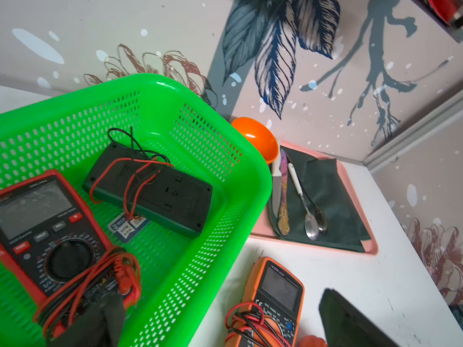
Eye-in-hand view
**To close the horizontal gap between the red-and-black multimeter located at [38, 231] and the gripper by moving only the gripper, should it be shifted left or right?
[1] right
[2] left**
[2] left

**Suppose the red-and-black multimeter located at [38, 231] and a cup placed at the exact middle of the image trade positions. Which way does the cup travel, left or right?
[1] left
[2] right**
[1] left

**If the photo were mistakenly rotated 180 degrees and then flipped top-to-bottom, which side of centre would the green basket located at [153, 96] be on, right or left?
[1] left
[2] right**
[2] right

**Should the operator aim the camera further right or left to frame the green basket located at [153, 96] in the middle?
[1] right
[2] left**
[2] left

